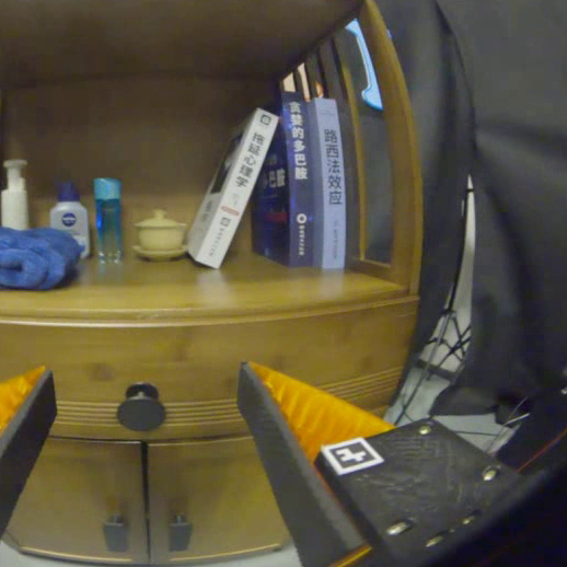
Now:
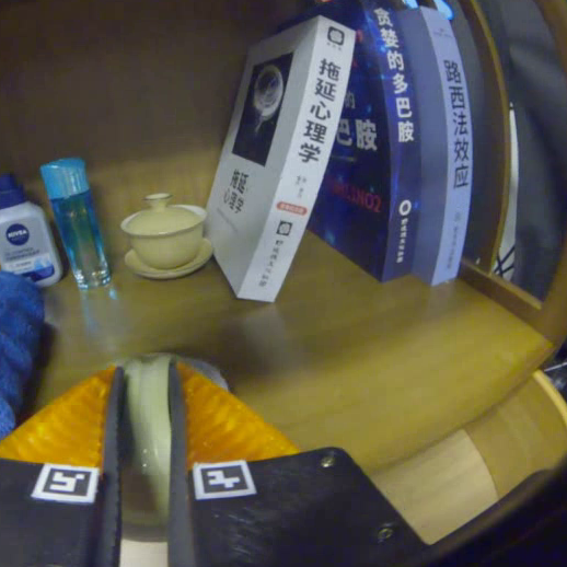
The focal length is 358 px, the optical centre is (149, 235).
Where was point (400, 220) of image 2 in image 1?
[298, 226]
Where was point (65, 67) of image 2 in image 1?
[118, 128]
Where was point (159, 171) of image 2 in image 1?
[164, 203]
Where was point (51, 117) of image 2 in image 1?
[103, 158]
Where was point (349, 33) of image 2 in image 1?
[274, 118]
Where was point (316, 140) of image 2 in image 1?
[246, 175]
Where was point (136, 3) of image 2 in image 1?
[169, 95]
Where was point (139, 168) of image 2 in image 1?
[152, 199]
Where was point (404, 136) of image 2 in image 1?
[300, 175]
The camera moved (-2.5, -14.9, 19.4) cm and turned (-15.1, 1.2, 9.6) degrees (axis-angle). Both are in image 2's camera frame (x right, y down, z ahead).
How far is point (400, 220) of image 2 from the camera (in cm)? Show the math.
In image 1: (298, 226)
Lens distortion: too large to triangulate
Depth by eye ≈ 23.2 cm
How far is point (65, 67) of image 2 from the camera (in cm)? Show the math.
In image 1: (118, 128)
Lens distortion: too large to triangulate
Depth by eye ≈ 35.5 cm
